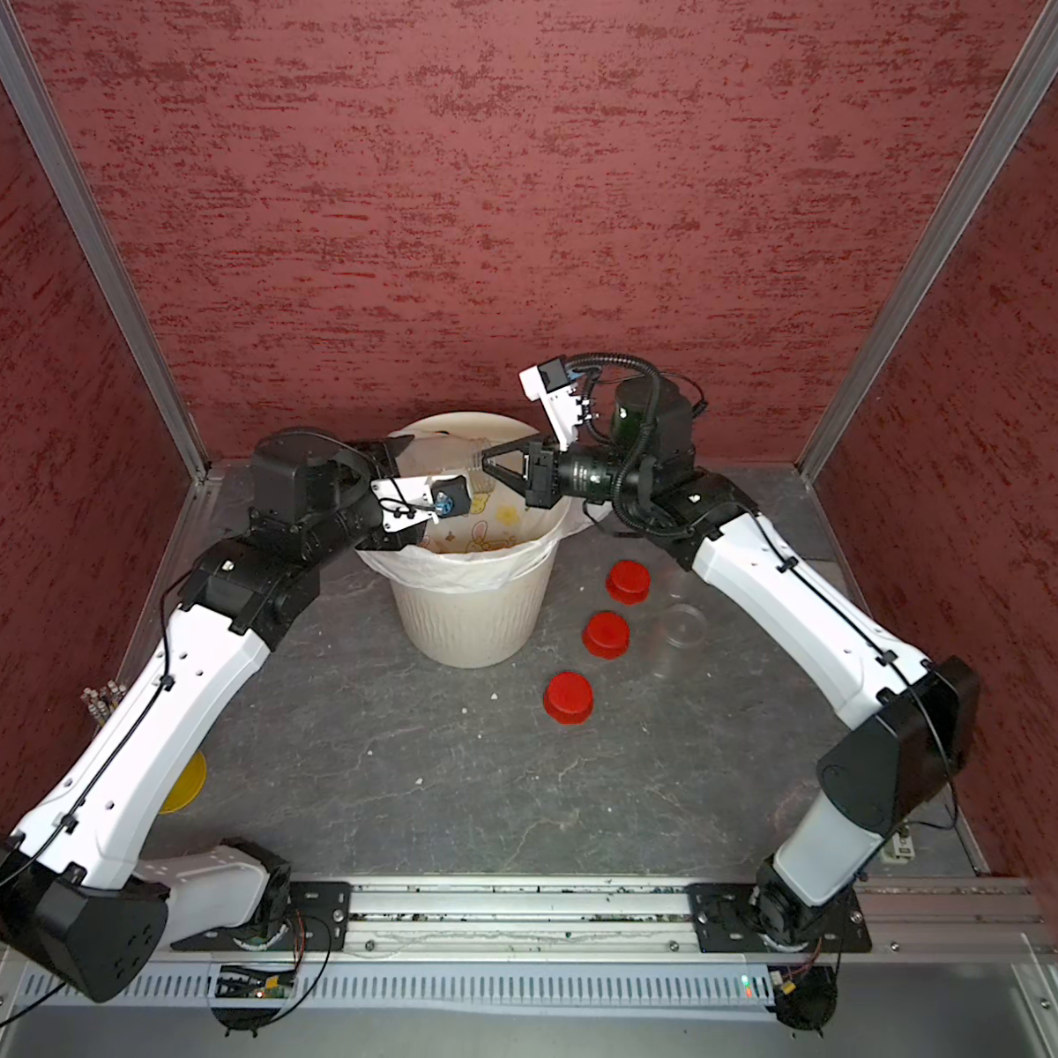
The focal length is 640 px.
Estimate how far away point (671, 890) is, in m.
0.790
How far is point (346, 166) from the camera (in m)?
0.840
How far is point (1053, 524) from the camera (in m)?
0.744
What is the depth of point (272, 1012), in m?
0.703
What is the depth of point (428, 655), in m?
0.974
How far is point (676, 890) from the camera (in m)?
0.791
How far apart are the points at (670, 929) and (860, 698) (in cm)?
46.1
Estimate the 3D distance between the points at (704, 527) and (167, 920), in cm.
51.2
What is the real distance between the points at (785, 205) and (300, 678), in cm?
96.9
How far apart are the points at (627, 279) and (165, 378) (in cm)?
78.4
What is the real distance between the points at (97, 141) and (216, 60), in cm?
20.5
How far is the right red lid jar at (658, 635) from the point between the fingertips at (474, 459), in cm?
48.5
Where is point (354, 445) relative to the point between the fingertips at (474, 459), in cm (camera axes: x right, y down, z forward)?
-11.8, -0.6, -7.7
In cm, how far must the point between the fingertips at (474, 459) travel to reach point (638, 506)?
19.9
